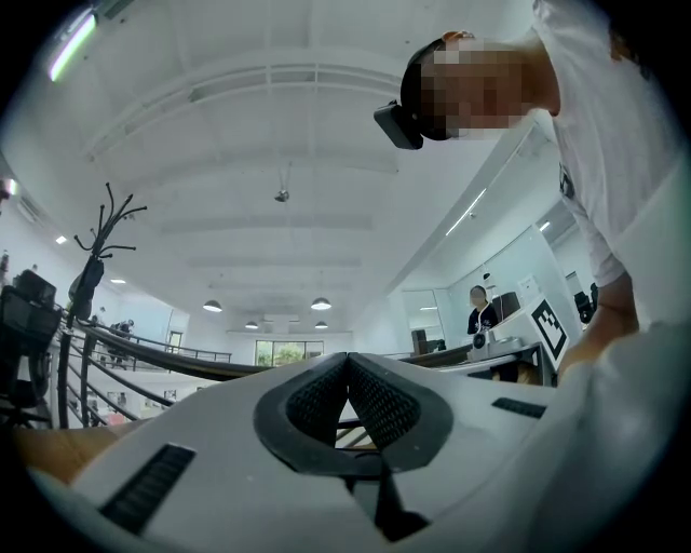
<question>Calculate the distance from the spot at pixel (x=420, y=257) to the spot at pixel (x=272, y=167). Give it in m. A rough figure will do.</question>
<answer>That's roughly 2.98 meters.</answer>
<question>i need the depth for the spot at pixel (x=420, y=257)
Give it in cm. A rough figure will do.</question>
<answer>Approximately 252 centimeters.</answer>
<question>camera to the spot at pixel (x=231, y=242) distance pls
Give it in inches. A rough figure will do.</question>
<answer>Somewhere near 159 inches.</answer>
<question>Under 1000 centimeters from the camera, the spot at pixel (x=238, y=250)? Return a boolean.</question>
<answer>true</answer>
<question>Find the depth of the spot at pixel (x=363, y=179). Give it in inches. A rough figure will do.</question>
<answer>115 inches.</answer>
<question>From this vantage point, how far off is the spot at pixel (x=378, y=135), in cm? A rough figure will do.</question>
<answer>Close to 213 centimeters.</answer>
